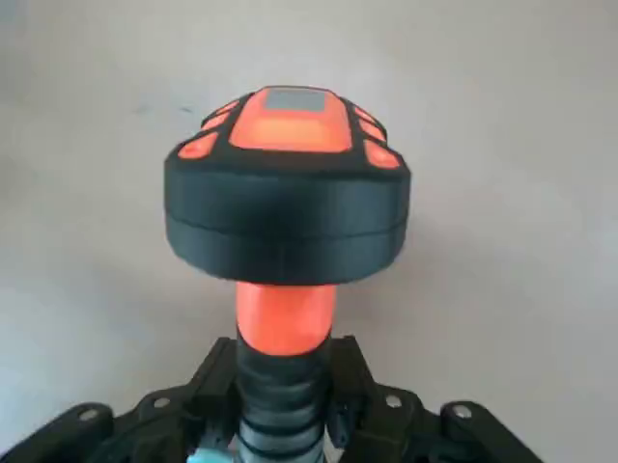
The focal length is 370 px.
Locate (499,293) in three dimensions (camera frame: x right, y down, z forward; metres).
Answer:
(0.153, 0.047, 0.302)

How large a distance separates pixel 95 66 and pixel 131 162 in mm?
73

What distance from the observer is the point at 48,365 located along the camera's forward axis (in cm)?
32.5

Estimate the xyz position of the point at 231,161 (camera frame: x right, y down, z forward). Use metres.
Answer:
(-0.015, -0.014, 0.070)

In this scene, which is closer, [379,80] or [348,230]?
[348,230]

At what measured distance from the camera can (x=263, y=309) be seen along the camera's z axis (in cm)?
9.2

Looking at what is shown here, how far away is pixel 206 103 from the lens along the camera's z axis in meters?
0.277

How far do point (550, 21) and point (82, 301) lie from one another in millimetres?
420

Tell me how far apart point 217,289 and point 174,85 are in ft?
0.529

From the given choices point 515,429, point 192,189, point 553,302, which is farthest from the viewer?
point 515,429

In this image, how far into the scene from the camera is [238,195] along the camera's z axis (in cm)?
6.9

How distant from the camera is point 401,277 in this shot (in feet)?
0.988

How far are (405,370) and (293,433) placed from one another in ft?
0.774

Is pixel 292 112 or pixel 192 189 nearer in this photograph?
pixel 192 189

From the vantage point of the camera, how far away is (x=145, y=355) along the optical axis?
0.321 meters

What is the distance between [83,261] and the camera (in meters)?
0.305

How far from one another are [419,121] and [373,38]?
0.068m

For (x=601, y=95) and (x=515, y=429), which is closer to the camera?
(x=601, y=95)

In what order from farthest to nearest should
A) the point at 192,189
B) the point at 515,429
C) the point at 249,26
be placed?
1. the point at 515,429
2. the point at 249,26
3. the point at 192,189

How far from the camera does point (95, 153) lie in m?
0.287

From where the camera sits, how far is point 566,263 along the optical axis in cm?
29.6

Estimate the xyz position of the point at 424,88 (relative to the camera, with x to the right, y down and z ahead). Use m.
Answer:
(0.082, -0.108, 0.272)
